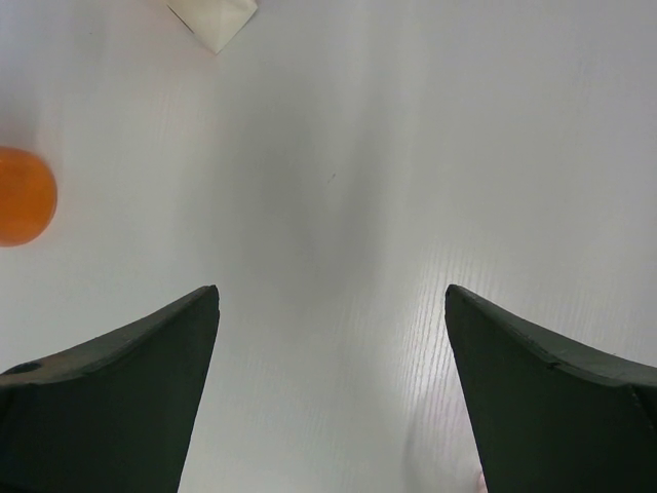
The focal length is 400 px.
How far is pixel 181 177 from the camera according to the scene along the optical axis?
350mm

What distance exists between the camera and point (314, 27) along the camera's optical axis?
1.111ft

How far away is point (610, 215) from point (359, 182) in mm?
202

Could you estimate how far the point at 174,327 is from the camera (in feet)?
0.357

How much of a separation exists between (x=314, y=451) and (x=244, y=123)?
287 millimetres

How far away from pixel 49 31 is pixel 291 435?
0.421 m

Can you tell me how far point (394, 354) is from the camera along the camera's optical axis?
334mm

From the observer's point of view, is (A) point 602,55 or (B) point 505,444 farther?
(A) point 602,55

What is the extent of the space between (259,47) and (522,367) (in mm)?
340

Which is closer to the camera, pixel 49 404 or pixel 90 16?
pixel 49 404

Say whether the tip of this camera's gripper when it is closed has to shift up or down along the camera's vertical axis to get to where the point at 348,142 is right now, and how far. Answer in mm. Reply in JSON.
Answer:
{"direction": "up", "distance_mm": 106}

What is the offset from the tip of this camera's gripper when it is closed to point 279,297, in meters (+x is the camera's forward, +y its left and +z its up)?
(0.193, 0.044, -0.024)

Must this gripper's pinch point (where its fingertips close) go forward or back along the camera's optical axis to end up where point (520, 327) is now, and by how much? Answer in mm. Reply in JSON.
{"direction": "back", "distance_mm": 49}

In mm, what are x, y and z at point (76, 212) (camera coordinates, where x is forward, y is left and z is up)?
(359, 232, 33)

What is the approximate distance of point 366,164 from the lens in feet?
1.099

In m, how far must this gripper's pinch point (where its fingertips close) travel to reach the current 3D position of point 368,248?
0.189

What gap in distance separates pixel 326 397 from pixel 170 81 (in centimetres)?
30.6

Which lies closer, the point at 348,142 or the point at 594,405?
the point at 594,405

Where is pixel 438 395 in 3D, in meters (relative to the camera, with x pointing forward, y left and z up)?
(0.331, -0.088, -0.121)

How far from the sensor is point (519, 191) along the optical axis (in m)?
0.324

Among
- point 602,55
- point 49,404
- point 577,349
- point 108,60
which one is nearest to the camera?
point 49,404

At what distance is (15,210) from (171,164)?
0.430ft

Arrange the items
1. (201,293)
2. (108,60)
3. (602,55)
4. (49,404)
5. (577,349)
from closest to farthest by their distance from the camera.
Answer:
(49,404), (577,349), (201,293), (602,55), (108,60)

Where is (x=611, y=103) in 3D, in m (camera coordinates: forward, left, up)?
(0.317, -0.222, 0.116)

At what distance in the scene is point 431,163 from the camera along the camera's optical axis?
1.083 ft

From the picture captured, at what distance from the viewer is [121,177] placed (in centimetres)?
35.5

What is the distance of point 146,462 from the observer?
3.65 inches
